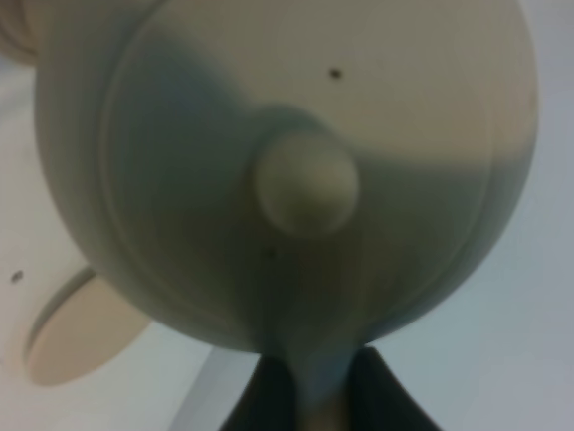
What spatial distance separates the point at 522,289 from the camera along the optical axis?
1.509 ft

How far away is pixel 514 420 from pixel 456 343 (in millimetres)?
76

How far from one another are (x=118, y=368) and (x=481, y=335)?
290 millimetres

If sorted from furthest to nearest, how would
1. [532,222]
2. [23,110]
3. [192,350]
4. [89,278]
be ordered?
[192,350] > [532,222] > [89,278] > [23,110]

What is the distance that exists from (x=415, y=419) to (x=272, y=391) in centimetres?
2.3

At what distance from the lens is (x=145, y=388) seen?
55.0 cm

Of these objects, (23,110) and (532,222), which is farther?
(532,222)

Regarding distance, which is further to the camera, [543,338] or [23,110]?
[543,338]

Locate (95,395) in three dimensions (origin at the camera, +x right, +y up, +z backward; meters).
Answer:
(-0.148, -0.139, -0.472)

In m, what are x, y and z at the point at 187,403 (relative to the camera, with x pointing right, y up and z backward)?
(-0.112, -0.213, -0.686)

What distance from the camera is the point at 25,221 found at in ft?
0.902

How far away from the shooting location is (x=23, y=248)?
0.284m

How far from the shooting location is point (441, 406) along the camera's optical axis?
535mm

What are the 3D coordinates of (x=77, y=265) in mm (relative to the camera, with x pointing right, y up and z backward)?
(-111, -26, -324)

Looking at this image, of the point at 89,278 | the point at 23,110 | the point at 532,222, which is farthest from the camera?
the point at 532,222

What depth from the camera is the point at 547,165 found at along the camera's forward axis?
421 millimetres

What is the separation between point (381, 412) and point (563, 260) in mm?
392

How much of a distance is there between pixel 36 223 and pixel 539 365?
382 millimetres

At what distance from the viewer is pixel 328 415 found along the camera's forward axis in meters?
0.101

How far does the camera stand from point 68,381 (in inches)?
15.58

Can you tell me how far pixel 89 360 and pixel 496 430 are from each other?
0.336 metres

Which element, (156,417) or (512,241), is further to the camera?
(156,417)

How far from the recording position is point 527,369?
1.569 ft
